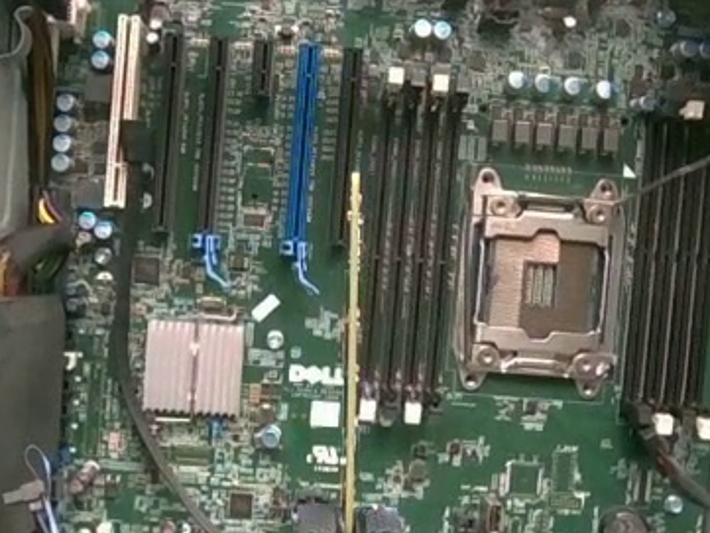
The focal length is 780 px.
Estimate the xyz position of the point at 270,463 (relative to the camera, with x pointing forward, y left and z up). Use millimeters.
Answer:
(358, 40, -92)

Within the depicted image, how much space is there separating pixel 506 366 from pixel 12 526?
0.724 feet

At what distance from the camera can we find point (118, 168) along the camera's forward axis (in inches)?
13.15

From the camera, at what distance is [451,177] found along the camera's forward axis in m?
0.362

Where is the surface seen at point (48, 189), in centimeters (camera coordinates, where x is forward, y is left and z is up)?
(32.2, 13.1, 3.3)

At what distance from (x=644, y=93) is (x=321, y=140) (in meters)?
0.153

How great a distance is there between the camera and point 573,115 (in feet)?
1.216

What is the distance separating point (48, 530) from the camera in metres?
0.255

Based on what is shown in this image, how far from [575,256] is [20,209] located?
0.253 metres

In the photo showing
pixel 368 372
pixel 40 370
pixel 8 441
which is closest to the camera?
pixel 8 441

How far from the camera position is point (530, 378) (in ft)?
1.214

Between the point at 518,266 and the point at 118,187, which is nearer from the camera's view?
the point at 118,187

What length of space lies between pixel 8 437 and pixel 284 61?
7.97 inches

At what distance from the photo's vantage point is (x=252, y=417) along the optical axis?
0.357 meters

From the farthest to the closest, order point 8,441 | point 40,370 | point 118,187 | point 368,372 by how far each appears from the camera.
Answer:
point 368,372, point 118,187, point 40,370, point 8,441

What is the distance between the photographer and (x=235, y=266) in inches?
13.96

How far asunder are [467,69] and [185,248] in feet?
0.506

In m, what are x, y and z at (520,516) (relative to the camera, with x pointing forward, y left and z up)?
(0.371, -0.077, -0.118)

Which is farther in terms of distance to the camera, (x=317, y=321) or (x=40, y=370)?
(x=317, y=321)

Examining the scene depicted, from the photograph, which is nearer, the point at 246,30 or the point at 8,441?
the point at 8,441

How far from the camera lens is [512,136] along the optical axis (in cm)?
36.6

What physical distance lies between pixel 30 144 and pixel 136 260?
70 millimetres

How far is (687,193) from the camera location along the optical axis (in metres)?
0.374
